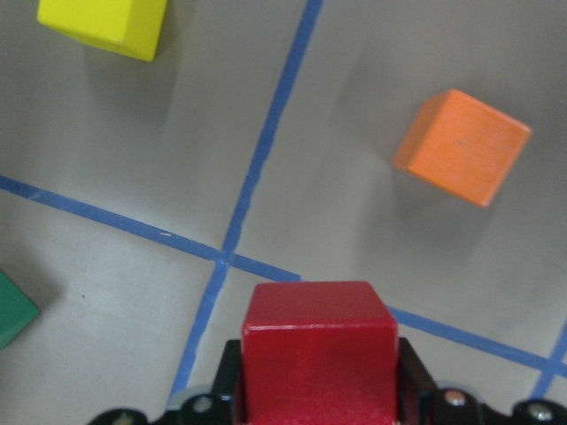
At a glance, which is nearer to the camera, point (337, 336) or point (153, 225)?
point (337, 336)

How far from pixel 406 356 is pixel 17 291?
0.278 meters

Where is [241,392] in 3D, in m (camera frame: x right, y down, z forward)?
(-0.016, 0.060, 0.135)

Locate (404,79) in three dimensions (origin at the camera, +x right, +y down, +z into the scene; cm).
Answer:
(7.4, -8.3, 26.1)

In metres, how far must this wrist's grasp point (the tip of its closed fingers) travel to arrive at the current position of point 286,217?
0.132

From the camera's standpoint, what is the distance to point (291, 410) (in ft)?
0.443

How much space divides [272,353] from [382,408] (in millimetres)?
40

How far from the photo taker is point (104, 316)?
0.968ft

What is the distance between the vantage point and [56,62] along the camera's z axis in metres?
0.268

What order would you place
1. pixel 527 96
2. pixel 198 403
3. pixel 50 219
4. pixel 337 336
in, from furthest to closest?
1. pixel 50 219
2. pixel 527 96
3. pixel 337 336
4. pixel 198 403

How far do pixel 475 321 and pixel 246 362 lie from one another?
212mm

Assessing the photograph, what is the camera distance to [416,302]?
0.285 meters

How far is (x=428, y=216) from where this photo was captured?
0.902 feet

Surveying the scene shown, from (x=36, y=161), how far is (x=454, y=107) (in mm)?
268

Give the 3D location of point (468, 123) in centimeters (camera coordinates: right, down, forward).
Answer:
(9.5, -4.6, 21.7)

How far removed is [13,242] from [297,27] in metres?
0.245

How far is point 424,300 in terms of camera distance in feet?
0.934

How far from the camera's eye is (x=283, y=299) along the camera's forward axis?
0.513ft

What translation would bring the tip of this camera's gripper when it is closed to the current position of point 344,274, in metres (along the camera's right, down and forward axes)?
(0.028, -0.015, 0.124)

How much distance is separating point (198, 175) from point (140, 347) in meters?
0.134

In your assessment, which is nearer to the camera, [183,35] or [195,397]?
[195,397]

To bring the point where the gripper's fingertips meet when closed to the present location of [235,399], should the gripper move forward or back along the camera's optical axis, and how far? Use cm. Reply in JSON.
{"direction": "back", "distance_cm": 3.9}

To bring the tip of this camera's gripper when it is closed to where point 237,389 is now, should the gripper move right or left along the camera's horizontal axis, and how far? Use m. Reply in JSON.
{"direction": "left", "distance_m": 0.026}

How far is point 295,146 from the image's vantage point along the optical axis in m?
0.271

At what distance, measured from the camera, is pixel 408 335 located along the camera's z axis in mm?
289

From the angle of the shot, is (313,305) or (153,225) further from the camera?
(153,225)

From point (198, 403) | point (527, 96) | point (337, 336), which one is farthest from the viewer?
point (527, 96)
